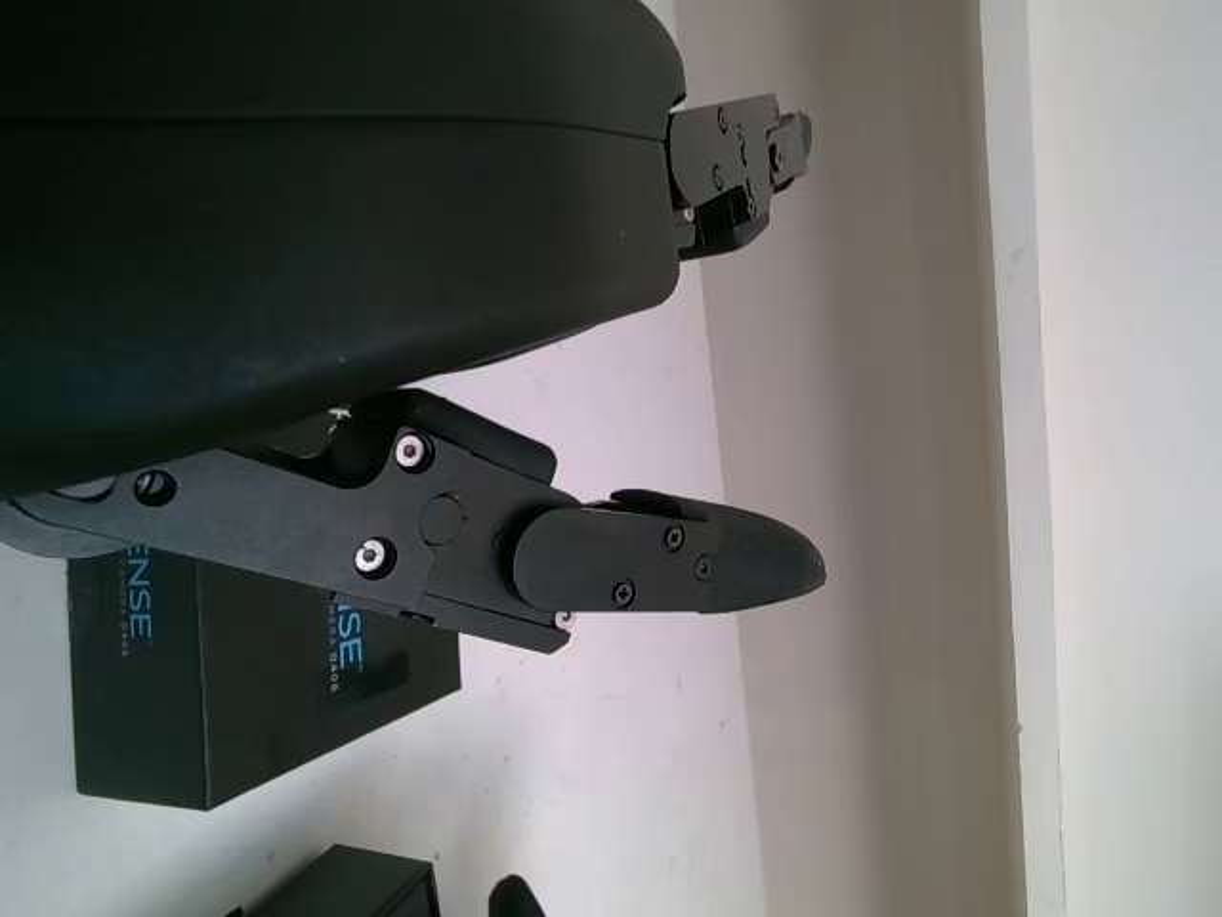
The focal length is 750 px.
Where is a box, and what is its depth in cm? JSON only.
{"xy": [218, 677], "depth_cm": 13.7}
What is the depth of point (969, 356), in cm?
42.4
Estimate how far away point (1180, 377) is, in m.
0.389
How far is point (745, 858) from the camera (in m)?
0.481
